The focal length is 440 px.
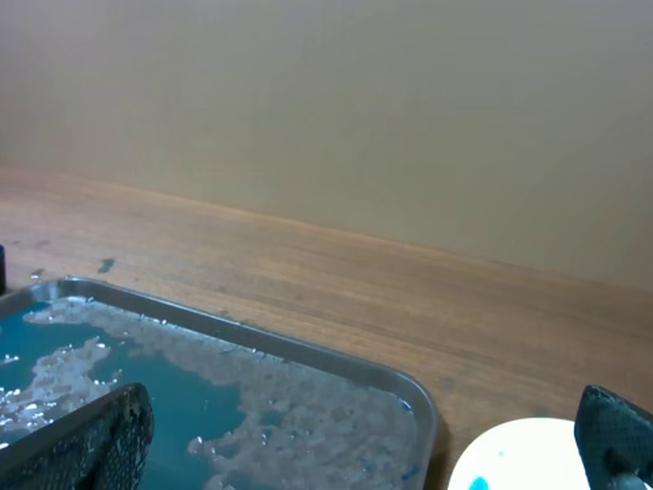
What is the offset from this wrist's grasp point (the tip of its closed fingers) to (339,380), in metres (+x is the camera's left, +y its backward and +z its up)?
(-0.003, -0.274, -0.078)

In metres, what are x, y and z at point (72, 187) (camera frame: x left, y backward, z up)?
(0.411, -0.754, 0.095)

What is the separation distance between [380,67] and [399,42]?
37 millimetres

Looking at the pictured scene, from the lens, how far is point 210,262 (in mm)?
551

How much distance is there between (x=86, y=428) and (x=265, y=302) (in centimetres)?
39.9

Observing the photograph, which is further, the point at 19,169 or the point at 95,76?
the point at 19,169

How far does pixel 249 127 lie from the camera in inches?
25.71

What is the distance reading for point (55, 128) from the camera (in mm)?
782

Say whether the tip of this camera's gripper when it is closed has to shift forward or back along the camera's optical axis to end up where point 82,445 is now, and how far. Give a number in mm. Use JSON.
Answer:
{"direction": "back", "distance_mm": 19}

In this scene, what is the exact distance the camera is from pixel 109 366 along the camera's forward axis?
37.3cm

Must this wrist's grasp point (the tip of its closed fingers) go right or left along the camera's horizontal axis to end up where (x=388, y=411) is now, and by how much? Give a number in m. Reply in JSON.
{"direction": "right", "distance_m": 0.040}

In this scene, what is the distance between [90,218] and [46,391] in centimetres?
35.4

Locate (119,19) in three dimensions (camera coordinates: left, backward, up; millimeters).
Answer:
(298, -661, 327)

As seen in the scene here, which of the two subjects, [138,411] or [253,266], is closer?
[138,411]

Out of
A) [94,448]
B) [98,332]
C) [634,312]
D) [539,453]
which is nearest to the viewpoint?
[94,448]

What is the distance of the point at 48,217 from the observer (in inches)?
25.21

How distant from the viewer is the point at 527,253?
0.58 m

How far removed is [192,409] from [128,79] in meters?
0.56

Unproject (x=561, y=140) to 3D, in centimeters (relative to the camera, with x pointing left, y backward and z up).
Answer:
(-28.6, -51.2, 12.7)

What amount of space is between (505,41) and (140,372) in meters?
0.51

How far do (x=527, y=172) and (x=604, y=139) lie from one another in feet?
0.31

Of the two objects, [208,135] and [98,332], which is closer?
[98,332]

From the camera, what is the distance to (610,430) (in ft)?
0.26

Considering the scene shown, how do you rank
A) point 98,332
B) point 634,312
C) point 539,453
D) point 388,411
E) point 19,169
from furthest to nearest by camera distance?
point 19,169
point 634,312
point 98,332
point 388,411
point 539,453

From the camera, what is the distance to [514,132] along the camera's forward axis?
0.53 metres

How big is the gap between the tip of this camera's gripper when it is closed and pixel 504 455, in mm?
242

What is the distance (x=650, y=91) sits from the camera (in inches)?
18.14
